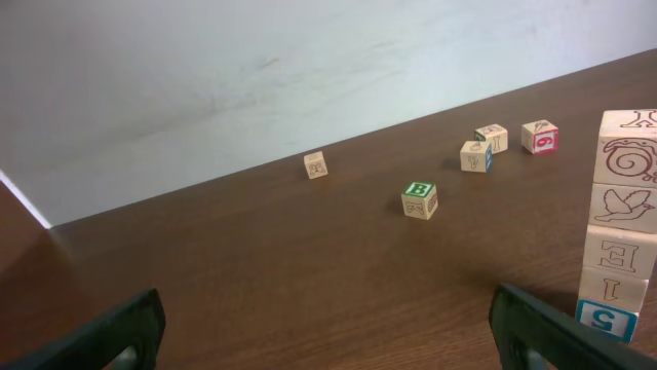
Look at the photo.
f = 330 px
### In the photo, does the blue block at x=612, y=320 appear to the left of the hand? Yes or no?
No

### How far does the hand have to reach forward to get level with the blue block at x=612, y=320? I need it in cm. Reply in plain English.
The approach-axis offset between the TCP and the blue block at x=612, y=320 is 8.6 cm.

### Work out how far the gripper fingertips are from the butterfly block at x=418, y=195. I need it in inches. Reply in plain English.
Distance from the claw tips to the butterfly block at x=418, y=195 is estimated at 11.6 in.

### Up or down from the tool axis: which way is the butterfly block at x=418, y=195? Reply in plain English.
In gripper coordinates, the vertical direction toward the butterfly block at x=418, y=195 is down.

